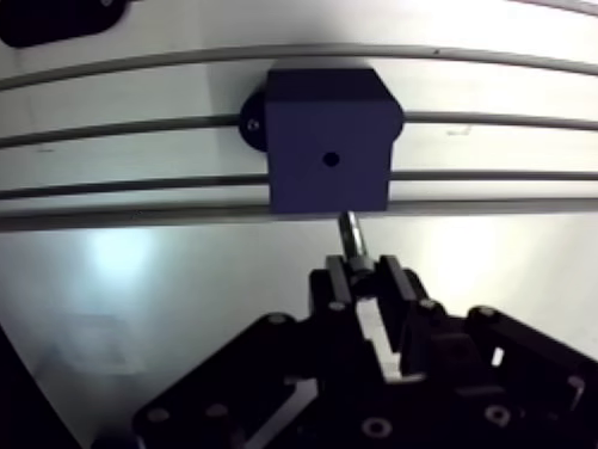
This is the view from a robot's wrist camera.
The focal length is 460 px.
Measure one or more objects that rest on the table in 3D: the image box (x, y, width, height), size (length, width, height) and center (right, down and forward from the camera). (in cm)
black plastic part: [265, 64, 140, 150]; [7.9, 7.7, 6.9]; [1.9, -6.0, 29.4] cm

